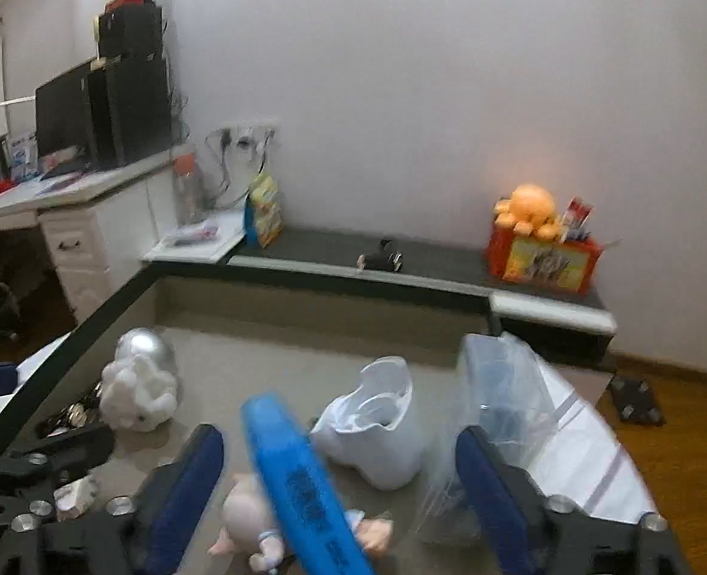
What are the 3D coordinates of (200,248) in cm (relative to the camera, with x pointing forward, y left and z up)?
(108.7, 47.4, 13.1)

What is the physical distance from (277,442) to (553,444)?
0.180 meters

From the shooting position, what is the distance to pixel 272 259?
43.07 inches

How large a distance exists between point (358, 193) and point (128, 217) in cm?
74.8

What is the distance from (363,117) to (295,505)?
1.161 m

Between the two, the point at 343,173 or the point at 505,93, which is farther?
the point at 343,173

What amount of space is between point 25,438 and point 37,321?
6.504ft

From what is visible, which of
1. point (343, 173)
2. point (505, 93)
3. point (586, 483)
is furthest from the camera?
point (343, 173)

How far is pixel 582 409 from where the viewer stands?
226 millimetres

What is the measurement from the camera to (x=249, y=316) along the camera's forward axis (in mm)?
292

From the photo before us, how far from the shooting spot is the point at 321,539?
0.111m

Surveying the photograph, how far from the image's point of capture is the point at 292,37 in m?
0.991

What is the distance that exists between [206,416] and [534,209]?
97.8cm

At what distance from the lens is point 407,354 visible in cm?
26.9

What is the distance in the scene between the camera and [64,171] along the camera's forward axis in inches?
43.05

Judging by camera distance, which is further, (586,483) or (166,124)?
(166,124)

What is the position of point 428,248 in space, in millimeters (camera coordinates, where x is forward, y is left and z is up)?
(1193, -242, 130)

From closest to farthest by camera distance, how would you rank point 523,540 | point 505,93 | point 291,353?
point 523,540, point 291,353, point 505,93

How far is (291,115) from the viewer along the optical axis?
113.2 cm

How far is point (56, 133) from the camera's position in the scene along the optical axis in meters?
1.110

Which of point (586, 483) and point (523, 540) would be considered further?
point (586, 483)

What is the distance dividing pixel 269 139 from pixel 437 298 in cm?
111.7

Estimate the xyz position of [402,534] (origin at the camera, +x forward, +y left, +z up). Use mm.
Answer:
(151, -26, -119)
